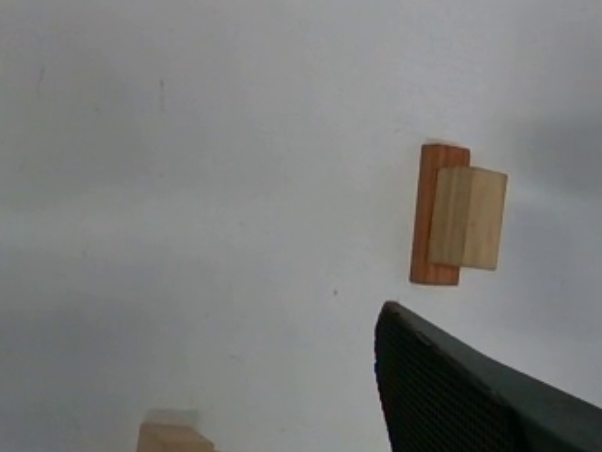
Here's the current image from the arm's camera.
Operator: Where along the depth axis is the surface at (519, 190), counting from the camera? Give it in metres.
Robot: 0.526m
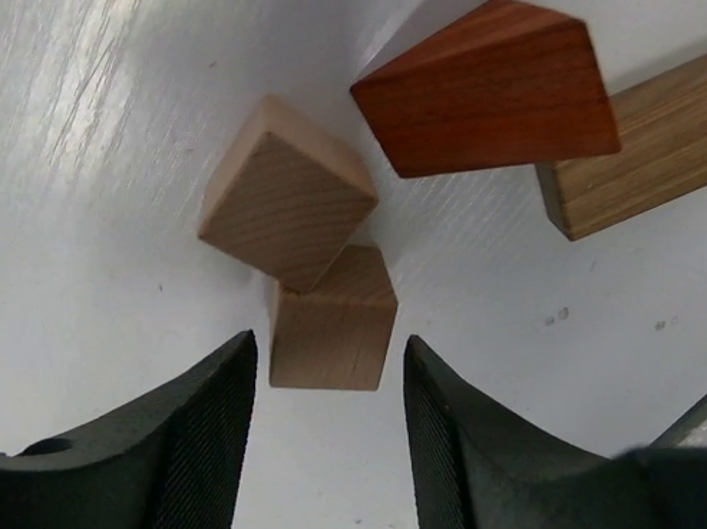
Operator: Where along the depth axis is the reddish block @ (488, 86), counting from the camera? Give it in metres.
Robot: 0.120m
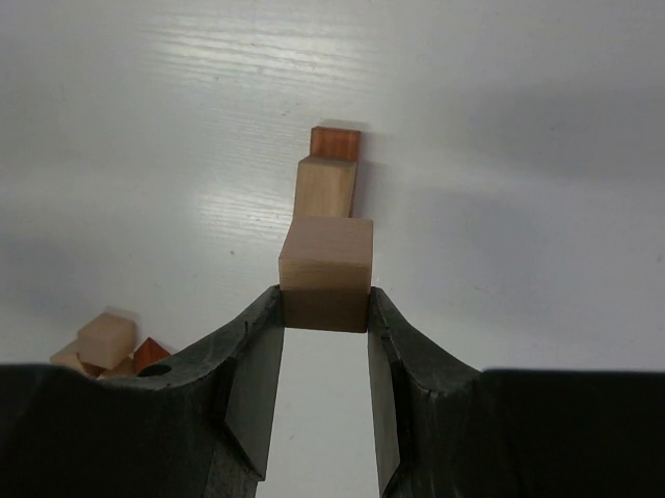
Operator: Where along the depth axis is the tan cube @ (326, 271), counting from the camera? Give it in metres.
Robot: 0.132m
